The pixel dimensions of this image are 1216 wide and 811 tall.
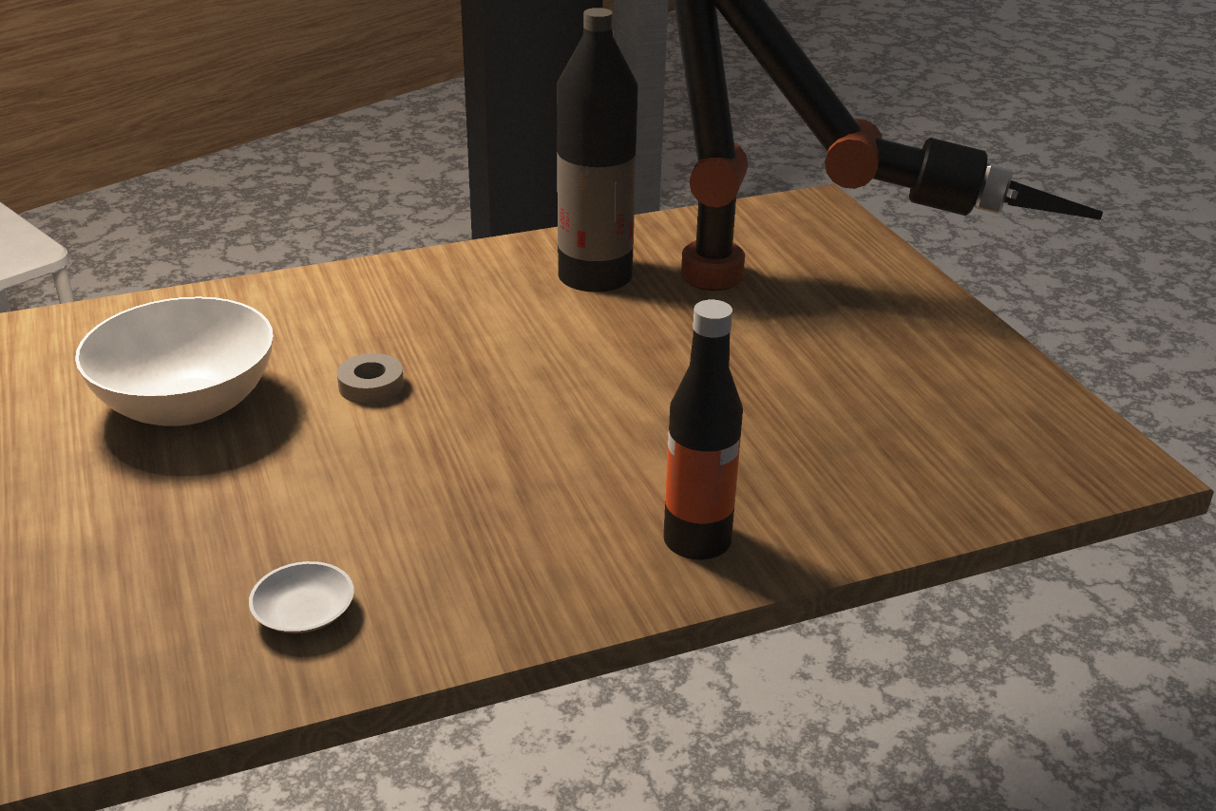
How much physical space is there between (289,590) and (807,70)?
74.6cm

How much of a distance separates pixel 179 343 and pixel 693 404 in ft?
1.978

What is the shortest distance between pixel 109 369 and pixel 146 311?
0.245 feet

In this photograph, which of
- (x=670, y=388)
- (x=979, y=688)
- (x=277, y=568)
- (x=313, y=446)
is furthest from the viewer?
(x=979, y=688)

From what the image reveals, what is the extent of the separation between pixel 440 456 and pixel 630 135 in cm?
43.0

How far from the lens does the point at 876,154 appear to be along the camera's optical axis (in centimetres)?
138.9

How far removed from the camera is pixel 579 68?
1.401 meters

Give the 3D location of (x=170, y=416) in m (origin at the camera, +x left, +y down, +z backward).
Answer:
(0.410, 0.010, -1.240)

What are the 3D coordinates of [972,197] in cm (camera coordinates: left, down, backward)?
(-38.1, -21.8, -138.5)

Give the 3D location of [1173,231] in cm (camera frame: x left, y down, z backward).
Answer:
(-161.4, -49.7, -377.6)

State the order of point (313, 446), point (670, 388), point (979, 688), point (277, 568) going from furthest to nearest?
point (979, 688)
point (670, 388)
point (313, 446)
point (277, 568)

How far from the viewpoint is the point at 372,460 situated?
1252mm

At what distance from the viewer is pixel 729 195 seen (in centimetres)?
146.7

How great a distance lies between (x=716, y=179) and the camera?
1.461 m

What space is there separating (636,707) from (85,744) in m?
1.371

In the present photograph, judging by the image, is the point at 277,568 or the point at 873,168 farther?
the point at 873,168

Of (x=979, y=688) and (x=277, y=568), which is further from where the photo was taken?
(x=979, y=688)

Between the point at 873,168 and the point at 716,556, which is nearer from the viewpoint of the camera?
the point at 716,556

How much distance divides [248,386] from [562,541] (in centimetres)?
35.5

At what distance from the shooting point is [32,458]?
1.246m

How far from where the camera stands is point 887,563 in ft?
3.737

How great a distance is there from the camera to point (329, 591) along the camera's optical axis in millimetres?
1092

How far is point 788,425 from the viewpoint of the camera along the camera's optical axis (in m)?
1.310
